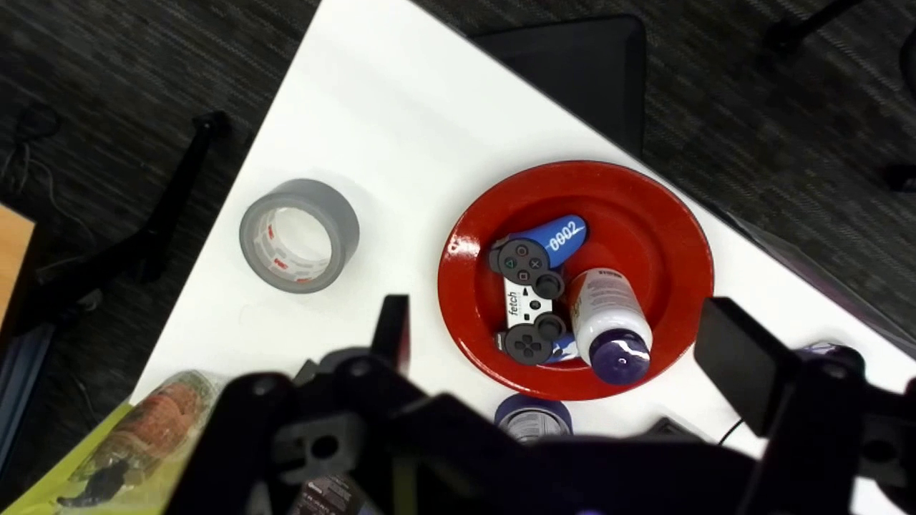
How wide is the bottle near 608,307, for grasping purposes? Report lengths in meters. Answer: 0.062 meters
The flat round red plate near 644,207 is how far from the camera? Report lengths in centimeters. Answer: 48.4 centimeters
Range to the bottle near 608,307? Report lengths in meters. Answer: 0.455 meters
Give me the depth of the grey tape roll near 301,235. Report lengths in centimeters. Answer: 53.9 centimeters
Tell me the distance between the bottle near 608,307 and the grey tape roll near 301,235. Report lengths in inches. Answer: 12.2 inches
